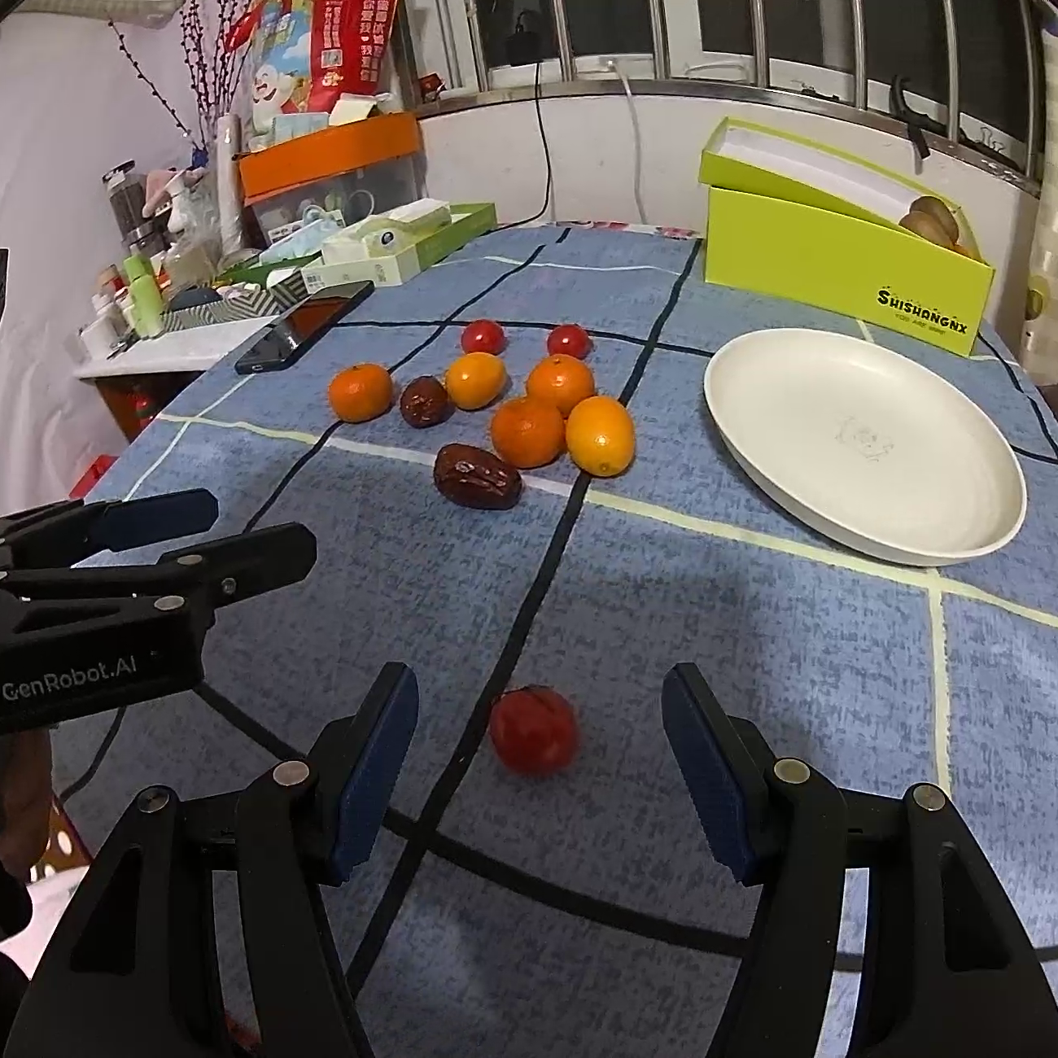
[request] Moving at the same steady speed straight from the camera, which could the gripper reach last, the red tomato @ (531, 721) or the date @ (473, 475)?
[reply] the date
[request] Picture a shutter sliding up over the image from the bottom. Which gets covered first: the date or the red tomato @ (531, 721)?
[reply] the red tomato
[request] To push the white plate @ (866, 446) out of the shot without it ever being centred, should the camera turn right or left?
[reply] left
